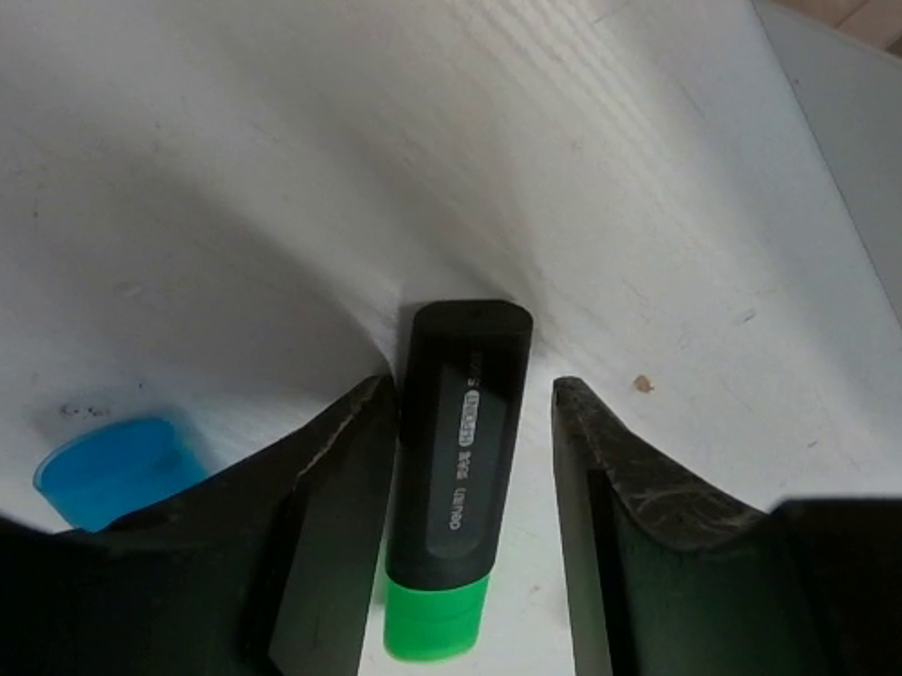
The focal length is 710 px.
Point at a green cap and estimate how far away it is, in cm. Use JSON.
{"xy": [431, 626], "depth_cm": 17.3}
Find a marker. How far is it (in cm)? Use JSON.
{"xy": [467, 346], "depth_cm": 13.7}
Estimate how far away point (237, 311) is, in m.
0.131
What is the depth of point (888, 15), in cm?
12.7
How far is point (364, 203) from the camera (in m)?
0.125
